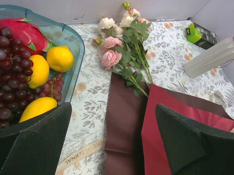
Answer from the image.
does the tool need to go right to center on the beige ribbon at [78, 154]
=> nope
